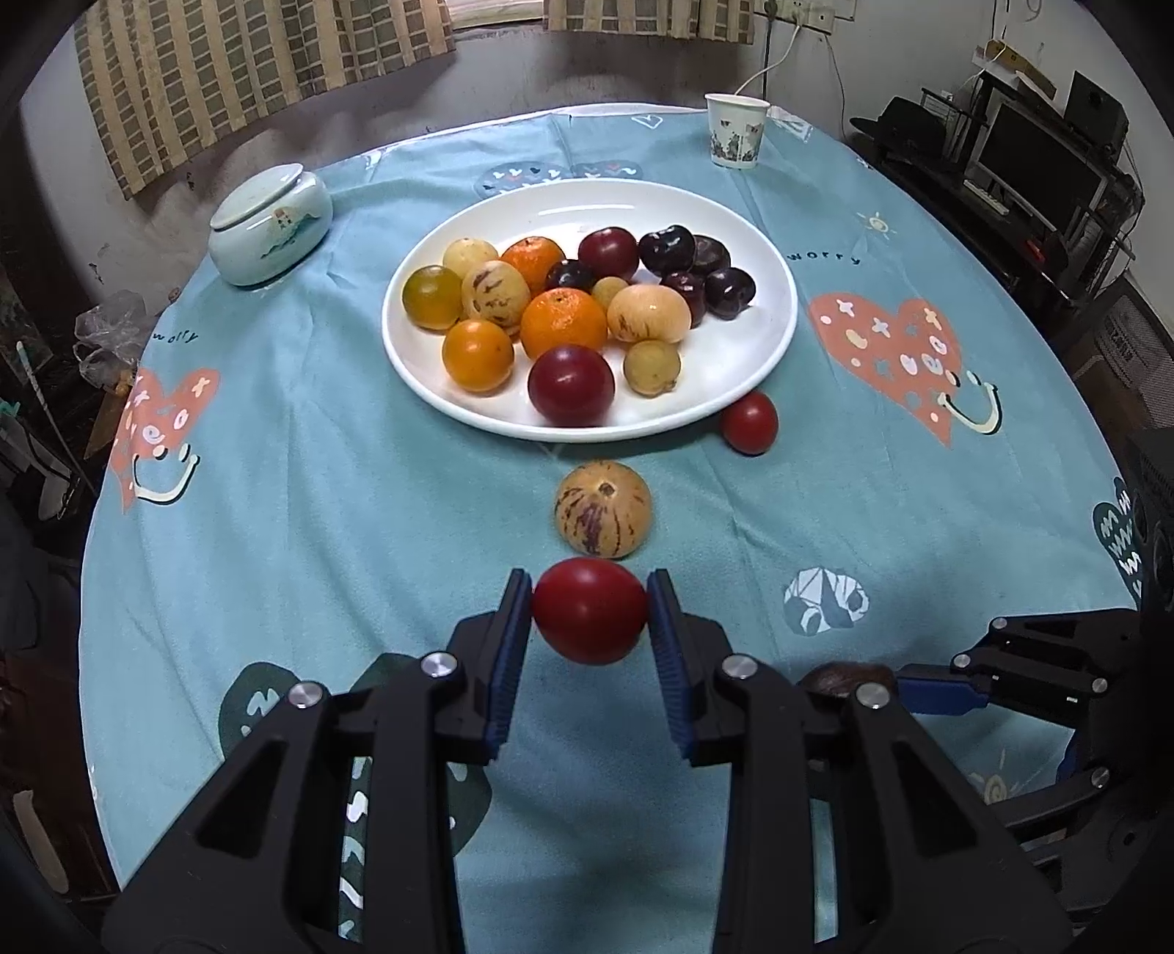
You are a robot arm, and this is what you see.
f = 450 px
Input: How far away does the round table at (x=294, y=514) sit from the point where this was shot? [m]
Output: 0.205 m
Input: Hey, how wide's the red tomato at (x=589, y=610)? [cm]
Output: 3.1 cm
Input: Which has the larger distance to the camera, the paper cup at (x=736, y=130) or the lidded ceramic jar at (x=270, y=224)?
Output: the paper cup
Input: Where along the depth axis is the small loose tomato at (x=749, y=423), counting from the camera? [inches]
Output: 8.2 in
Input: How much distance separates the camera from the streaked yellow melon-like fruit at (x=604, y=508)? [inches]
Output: 6.9 in
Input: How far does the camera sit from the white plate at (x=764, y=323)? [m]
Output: 0.242 m
